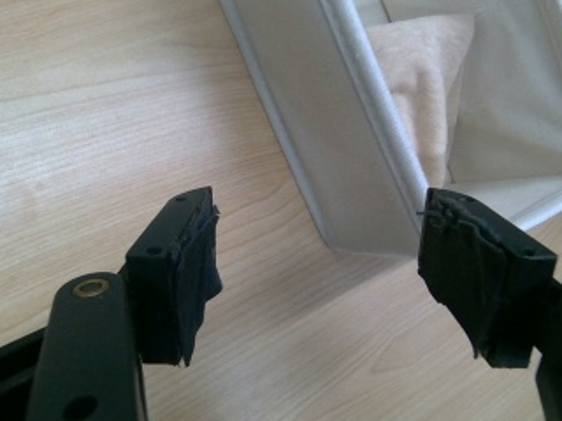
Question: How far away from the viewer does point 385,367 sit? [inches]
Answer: Approximately 9.6 in

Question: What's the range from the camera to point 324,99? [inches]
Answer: Approximately 6.4 in

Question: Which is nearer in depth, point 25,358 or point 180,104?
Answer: Point 25,358

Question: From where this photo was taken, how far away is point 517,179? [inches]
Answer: Approximately 8.1 in

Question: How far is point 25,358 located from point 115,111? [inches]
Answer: Approximately 6.1 in

